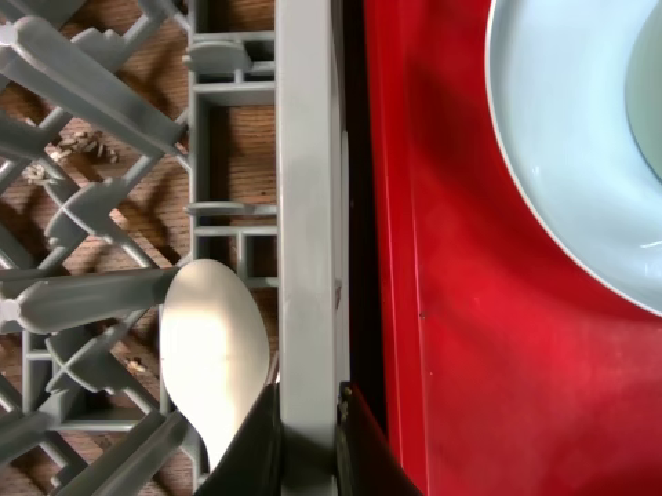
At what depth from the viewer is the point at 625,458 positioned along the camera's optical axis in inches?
6.67

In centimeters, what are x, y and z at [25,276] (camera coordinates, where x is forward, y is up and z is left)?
(14.9, -1.0, 10.5)

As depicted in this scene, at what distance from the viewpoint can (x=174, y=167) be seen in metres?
0.171

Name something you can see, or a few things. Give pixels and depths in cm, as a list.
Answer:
- red tray (453, 343): 16.9 cm
- dishwasher rack (308, 207): 7.3 cm

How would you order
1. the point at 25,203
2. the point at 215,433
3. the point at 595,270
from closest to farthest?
the point at 215,433, the point at 595,270, the point at 25,203

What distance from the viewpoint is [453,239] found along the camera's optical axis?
16.8cm

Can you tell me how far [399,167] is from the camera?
0.544 feet

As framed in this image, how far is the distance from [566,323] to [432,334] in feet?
0.165

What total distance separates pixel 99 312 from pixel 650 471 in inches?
7.80

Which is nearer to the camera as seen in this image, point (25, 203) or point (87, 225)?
point (87, 225)

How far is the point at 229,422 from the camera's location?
130mm

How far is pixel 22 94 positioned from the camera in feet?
0.571

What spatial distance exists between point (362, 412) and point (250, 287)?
0.084m

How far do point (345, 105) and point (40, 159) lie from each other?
11.5 centimetres

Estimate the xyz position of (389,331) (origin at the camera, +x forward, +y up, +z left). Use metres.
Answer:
(0.164, -0.030, -0.021)

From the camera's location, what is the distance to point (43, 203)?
0.174m

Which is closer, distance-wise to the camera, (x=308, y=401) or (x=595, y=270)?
(x=308, y=401)

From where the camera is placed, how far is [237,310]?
13.4 centimetres
